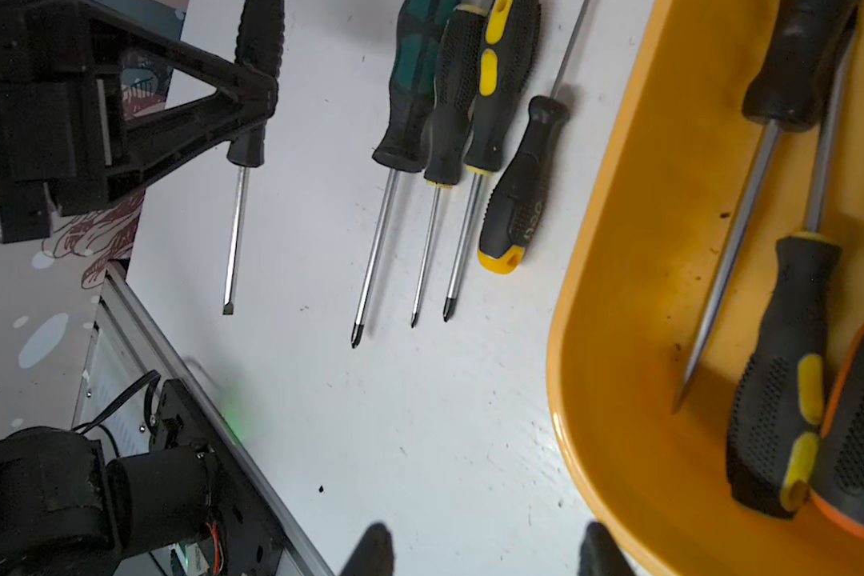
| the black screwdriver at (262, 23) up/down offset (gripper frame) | up 65 millimetres |
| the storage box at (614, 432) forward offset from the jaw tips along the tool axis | 70 millimetres |
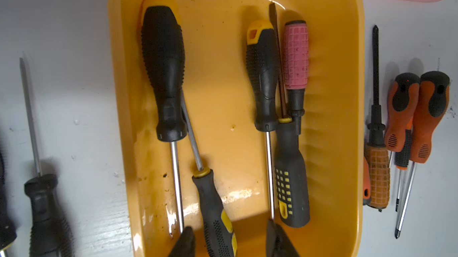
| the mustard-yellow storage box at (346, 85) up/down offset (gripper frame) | up 26 millimetres |
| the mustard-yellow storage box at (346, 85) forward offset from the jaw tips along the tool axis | 95 millimetres |
